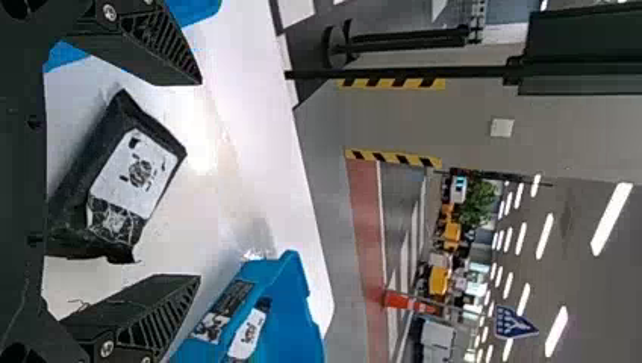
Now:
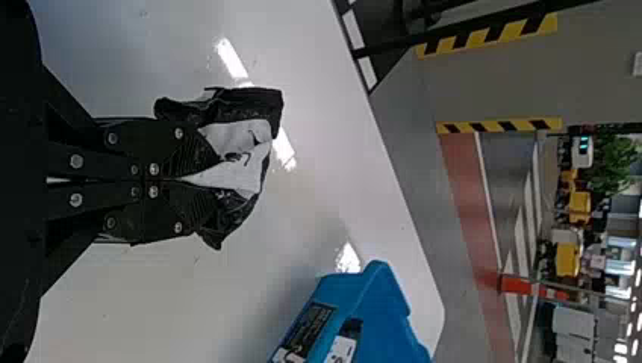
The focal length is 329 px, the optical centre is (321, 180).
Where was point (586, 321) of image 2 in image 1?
[447, 333]
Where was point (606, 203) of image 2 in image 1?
[471, 234]
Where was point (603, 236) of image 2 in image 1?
[466, 262]
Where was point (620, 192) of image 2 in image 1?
[481, 226]
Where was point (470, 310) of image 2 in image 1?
[356, 322]
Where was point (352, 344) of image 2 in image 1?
[262, 316]
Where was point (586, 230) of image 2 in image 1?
[455, 256]
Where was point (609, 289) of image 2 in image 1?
[466, 307]
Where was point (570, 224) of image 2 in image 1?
[443, 250]
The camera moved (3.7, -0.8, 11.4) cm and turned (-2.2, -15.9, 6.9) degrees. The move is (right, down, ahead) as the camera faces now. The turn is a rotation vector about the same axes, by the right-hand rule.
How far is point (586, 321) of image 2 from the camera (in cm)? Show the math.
In image 1: (447, 333)
Lens distortion: small
With the camera's turn undone = (447, 333) rotated by (2.2, 15.9, -6.9) degrees = (585, 318)
Disparity in y = 318 - 321 = -3 px, too small to triangulate
Depth: about 657.9 cm
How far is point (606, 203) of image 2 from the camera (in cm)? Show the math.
In image 1: (471, 234)
Lens distortion: small
With the camera's turn undone = (471, 234) rotated by (2.2, 15.9, -6.9) degrees = (606, 202)
Disparity in y = 202 - 203 = -1 px, too small to triangulate
Depth: about 795.3 cm
